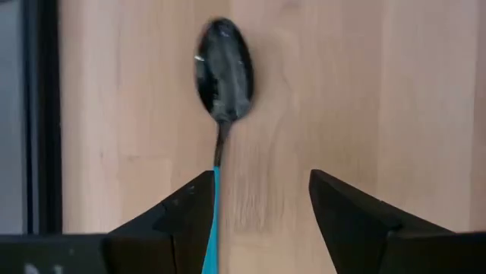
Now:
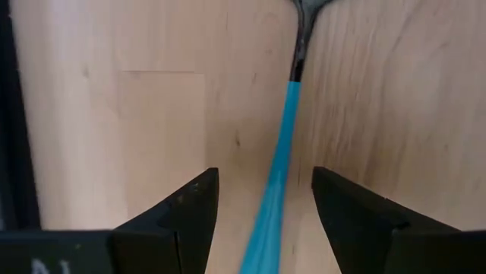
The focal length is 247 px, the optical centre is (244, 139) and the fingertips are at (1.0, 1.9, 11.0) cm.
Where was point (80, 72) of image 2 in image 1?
[98, 154]
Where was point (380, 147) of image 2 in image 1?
[269, 203]
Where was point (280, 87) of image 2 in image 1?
[209, 169]
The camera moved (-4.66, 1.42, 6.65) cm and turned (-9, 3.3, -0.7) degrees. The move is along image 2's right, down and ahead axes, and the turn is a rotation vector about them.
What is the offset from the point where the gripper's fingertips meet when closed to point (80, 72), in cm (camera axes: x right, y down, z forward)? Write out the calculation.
Same point in image 1: (98, 154)
Lens distortion: small
With the camera's turn undone = (98, 154) rotated by (9, -3.3, 0.7) degrees = (78, 113)
Disparity in y = 113 − 72 = 41 px
Pixels from centre = 113 − 139 = -26 px
Depth = (focal length × move down − pixels from centre × move ahead) ÷ disparity = (247 × 1.42 − (-26) × 6.65) ÷ 41 = (350.74 − (-172.9)) ÷ 41 = 523.64 ÷ 41 = 12.8 cm
Right of the camera = (x − centre x) × depth ÷ focal length = (80 − 244) × 12.8 ÷ 247 = -8.5 cm
Down from the camera = (y − centre y) × depth ÷ focal length = (72 − 139) × 12.8 ÷ 247 = -3.5 cm
From the fingertips = (right, down, depth) − fingertips = (-8.5, -3.5, 12.8) − (1.0, 1.9, 11.0) = (-9.5, -5.4, 1.8) cm
If I closed now, would that point be between the fingertips? no
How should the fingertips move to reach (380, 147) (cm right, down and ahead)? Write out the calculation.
Same point in image 1: (269, 203)
Lens distortion: small
With the camera's turn undone = (269, 203) rotated by (9, -3.3, 0.7) degrees = (254, 163)
Disparity in x = 254 − 380 = -126 px
Pixels from centre = 254 − 244 = 10 px
Depth = (focal length × move right − pixels from centre × move ahead) ÷ disparity = (247 × (-4.66) − 10 × 6.65) ÷ (-126) = (-1151.02 − 66.5) ÷ (-126) = -1217.52 ÷ (-126) = 9.7 cm
Right of the camera = (x − centre x) × depth ÷ focal length = (380 − 244) × 9.7 ÷ 247 = 5.3 cm
Down from the camera = (y − centre y) × depth ÷ focal length = (147 − 139) × 9.7 ÷ 247 = 0.3 cm
From the fingertips = (right, down, depth) − fingertips = (5.3, 0.3, 9.7) − (1.0, 1.9, 11.0) = (4.3, -1.6, -1.3) cm
If I closed now, would that point be between the fingertips? no
